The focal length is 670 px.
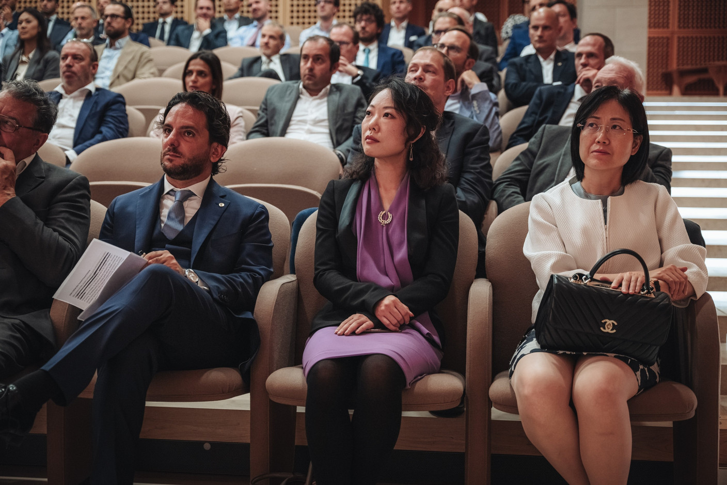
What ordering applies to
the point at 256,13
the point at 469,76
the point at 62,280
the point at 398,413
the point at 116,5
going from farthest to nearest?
the point at 256,13 → the point at 116,5 → the point at 469,76 → the point at 62,280 → the point at 398,413

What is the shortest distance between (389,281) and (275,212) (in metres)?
0.45

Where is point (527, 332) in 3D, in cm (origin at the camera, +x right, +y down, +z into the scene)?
(44, 24, 180)

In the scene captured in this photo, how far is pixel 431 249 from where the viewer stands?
1847 mm

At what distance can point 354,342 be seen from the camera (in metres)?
1.64

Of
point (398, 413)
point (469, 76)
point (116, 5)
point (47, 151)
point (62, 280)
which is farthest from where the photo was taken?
point (116, 5)

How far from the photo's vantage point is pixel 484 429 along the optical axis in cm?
162

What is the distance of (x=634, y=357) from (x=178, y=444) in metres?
1.28

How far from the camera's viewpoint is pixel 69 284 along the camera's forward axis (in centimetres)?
163

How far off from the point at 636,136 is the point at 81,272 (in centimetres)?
149

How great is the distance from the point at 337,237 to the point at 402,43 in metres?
4.65

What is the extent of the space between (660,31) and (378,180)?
8280 mm

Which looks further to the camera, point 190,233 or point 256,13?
point 256,13

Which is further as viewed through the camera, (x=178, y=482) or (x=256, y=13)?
(x=256, y=13)

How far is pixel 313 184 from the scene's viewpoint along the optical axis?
8.66 feet

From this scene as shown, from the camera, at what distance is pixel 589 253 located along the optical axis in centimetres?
177

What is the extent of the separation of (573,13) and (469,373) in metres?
3.90

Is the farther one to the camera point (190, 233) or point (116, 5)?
point (116, 5)

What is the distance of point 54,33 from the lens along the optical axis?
264 inches

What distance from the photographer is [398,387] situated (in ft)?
5.07

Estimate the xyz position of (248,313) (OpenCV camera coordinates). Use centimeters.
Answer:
(-30, 19, 176)

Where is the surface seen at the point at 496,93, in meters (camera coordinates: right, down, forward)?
(0.86, -0.97, 4.38)

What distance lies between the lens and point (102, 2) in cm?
704
